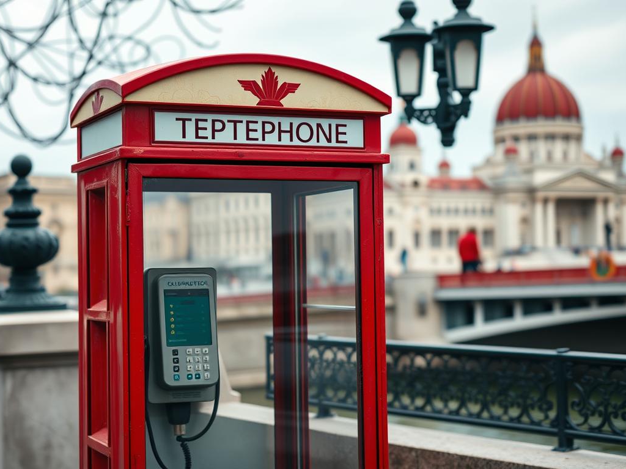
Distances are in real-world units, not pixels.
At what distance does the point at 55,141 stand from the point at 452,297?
34.0 m

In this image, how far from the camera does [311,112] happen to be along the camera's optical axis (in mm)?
3326

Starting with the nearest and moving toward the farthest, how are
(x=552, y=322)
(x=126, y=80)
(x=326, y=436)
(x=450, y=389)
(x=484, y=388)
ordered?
(x=126, y=80) < (x=326, y=436) < (x=484, y=388) < (x=450, y=389) < (x=552, y=322)

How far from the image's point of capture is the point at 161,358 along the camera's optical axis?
329cm

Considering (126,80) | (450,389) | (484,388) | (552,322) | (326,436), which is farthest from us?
(552,322)

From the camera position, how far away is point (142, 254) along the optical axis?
306cm

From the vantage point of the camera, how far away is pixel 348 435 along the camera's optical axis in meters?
3.61

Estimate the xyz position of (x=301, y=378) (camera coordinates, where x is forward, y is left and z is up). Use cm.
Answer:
(395, 5, -61)

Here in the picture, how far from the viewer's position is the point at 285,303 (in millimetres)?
3913

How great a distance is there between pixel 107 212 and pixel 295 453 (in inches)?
57.0

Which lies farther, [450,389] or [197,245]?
[450,389]

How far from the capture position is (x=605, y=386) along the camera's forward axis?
5.03m

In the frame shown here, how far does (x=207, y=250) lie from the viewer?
11.7 feet

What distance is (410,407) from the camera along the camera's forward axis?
6.77 metres

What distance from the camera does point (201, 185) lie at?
3.35m

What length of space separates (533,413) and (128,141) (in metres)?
15.2

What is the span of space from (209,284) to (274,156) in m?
0.60

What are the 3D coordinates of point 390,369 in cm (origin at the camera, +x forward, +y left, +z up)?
(676, -55, -97)

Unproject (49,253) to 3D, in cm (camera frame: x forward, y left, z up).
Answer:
(590, 167, -12)

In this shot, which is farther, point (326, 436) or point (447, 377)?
point (447, 377)

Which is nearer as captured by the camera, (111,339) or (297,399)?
(111,339)

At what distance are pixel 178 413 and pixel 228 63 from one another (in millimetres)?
1309

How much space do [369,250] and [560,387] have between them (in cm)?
219
